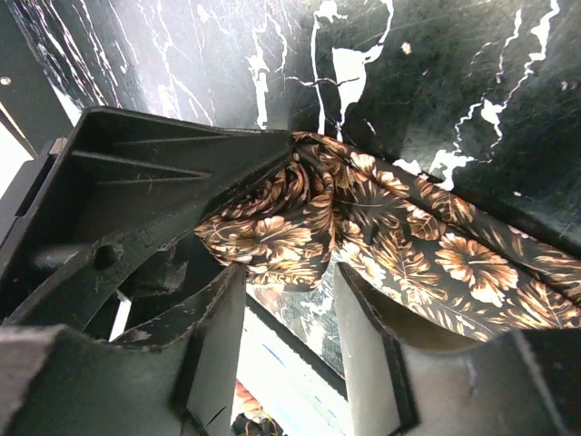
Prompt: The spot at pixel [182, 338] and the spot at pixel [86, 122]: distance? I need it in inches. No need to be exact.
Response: They're about 4 in apart.

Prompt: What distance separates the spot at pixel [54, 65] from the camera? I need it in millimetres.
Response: The depth is 409 mm.

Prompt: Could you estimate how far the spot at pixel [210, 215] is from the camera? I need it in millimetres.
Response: Approximately 128 mm.

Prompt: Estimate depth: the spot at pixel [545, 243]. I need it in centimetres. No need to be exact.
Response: Roughly 10 cm.

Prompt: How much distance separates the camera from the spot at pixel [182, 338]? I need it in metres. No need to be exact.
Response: Maybe 0.07 m.

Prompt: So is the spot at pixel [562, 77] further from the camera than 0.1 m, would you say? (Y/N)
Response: N

